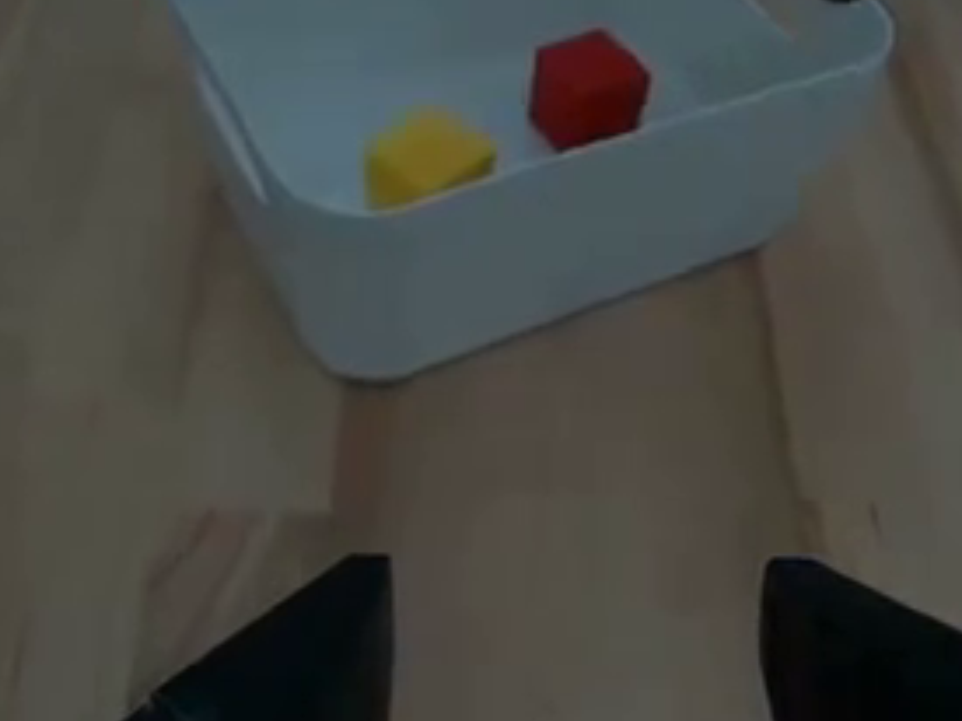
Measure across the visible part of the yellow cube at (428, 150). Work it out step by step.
True span ≈ 3.6 cm
Endpoints: (365, 174), (477, 133)
Span in pixels = √((477 - 365)² + (174 - 133)²) = 119 px
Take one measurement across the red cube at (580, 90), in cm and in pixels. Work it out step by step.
True span ≈ 4.3 cm
Endpoints: (529, 108), (645, 69)
Span in pixels = √((645 - 529)² + (108 - 69)²) = 122 px
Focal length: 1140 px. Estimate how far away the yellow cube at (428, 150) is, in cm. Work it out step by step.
Distance from the camera = focal length · true span / span in pixels = 1140 · 3.6 / 119 = 34.5 cm
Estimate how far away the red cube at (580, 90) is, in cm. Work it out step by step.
Distance from the camera = focal length · true span / span in pixels = 1140 · 4.3 / 122 = 40.2 cm
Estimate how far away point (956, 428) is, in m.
0.36
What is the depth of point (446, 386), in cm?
35.0
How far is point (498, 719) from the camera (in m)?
0.29
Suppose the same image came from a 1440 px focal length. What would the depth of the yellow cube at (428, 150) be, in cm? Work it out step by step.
Distance from the camera = focal length · true span / span in pixels = 1440 · 3.6 / 119 = 43.6 cm
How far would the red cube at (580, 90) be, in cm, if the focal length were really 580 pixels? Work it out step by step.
Distance from the camera = focal length · true span / span in pixels = 580 · 4.3 / 122 = 20.4 cm
